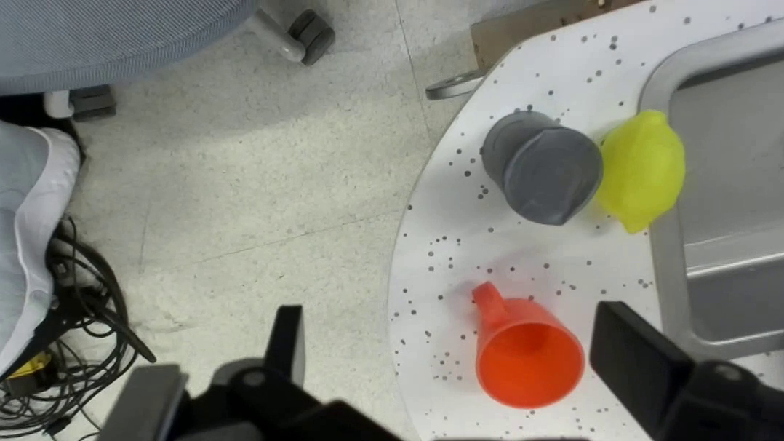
<question>Could a parallel gripper set to 2.4 cm close around the small dark grey plastic cup @ (543,161)? True or false?</question>
<answer>False.</answer>
<question>Which sits in front relative to the camera, the small dark grey plastic cup @ (543,161) or the orange cup @ (530,351)?</question>
<answer>The small dark grey plastic cup sits closer.</answer>
